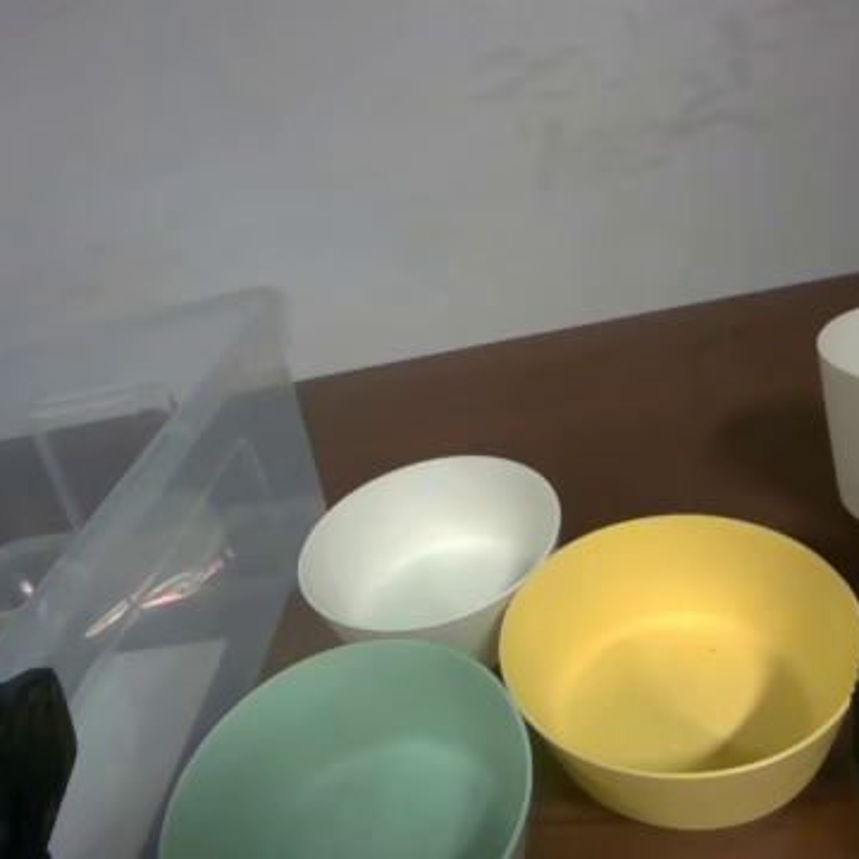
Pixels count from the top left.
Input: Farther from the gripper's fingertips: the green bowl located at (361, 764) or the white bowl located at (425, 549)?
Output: white bowl
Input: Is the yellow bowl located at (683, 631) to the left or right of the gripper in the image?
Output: right
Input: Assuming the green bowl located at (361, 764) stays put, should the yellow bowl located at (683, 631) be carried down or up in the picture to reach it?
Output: down
